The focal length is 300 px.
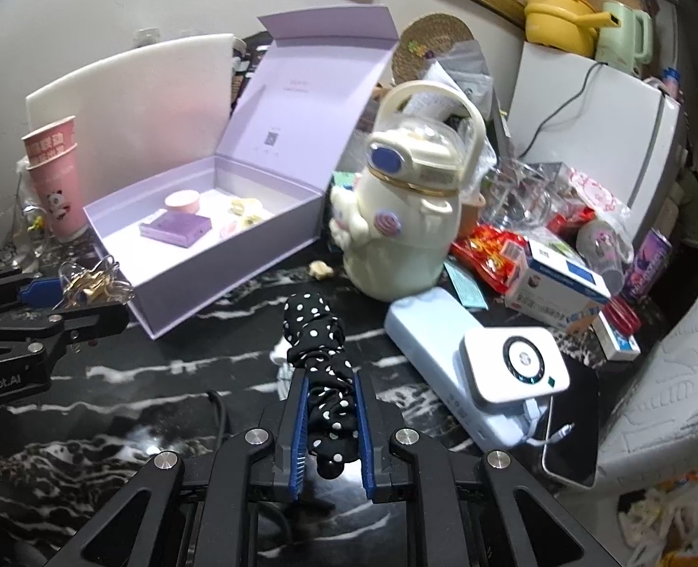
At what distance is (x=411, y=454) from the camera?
0.067 meters

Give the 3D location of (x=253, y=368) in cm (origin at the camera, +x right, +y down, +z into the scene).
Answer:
(-7.2, 6.4, 21.6)

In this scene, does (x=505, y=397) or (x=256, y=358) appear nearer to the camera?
(x=505, y=397)

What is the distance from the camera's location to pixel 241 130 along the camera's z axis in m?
0.381

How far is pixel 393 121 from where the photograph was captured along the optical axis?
0.221 meters

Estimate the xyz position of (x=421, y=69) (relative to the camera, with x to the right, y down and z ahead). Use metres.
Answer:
(0.154, -0.436, 0.491)

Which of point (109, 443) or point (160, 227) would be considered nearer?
point (109, 443)

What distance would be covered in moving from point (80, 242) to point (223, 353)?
315mm

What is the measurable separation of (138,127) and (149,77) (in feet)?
0.251

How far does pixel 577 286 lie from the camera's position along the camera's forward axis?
10.18 inches

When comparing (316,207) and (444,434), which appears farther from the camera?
(316,207)

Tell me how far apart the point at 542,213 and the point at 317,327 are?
48.4 cm

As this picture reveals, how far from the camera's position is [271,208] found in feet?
1.238

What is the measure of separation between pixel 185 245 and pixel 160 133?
7.79 inches

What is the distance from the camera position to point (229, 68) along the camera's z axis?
0.330 meters

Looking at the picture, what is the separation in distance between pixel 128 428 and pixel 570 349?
0.434 m

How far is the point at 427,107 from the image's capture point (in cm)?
40.7

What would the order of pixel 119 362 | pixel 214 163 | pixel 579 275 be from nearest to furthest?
pixel 119 362 < pixel 579 275 < pixel 214 163

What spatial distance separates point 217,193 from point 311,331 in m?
0.380

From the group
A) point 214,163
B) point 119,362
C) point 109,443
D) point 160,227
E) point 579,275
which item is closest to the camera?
point 109,443

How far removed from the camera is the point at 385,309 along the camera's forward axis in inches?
11.22

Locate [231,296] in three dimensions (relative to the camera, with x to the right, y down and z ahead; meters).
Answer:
(-0.110, 0.012, 0.269)

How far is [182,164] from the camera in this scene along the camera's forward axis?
384 millimetres
